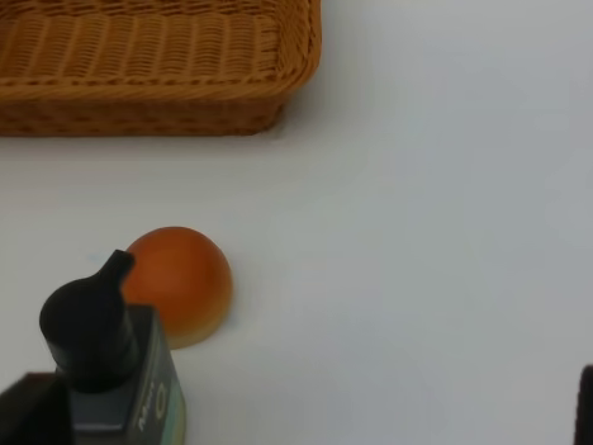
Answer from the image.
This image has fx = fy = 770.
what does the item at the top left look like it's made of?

woven wicker or rattan

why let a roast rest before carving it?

Resting helps the meat keep its juices when it's cut.

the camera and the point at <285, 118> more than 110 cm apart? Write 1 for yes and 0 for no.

0

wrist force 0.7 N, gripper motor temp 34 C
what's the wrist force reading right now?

The wrist force reads 0.7 N.

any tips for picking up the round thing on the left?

grip gently, it may roll

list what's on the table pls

A brown basket, a round orange fruit-like object, and a dark bottle with a black top.

